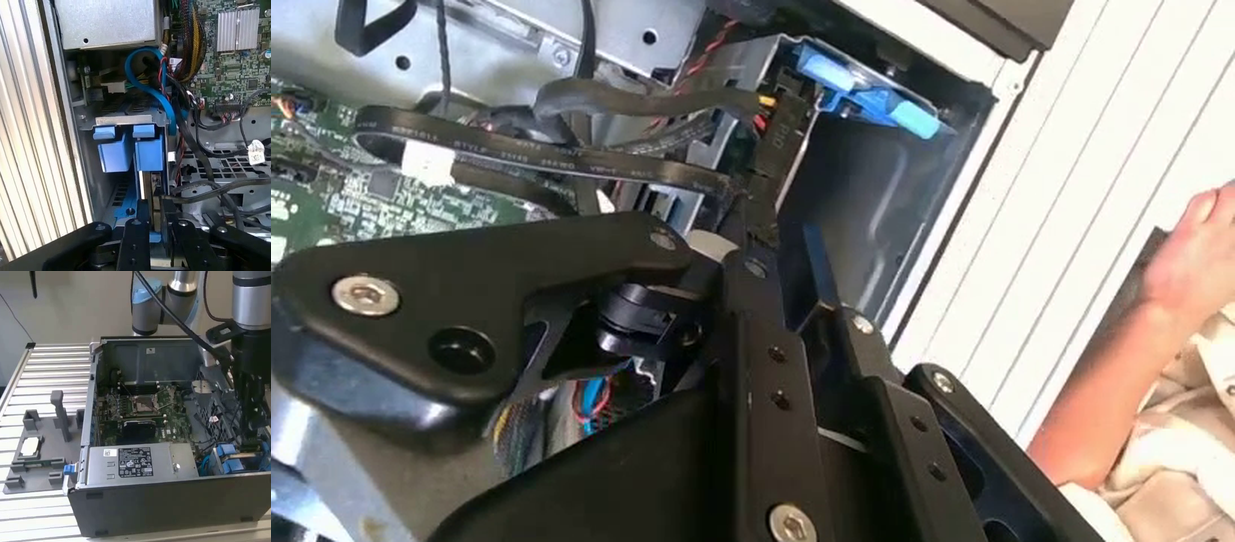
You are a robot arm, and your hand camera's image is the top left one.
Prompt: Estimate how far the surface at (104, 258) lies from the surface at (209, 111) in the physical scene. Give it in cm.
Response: Straight line: 24.0 centimetres.

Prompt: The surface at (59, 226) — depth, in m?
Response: I'd say 0.434 metres.

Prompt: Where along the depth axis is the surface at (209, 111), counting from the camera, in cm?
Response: 29.5 centimetres, roughly.

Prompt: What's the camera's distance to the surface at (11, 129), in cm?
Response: About 36.9 centimetres from the camera.

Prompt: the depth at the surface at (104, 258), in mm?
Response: Its depth is about 103 millimetres.

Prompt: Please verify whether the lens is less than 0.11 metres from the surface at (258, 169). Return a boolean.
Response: false

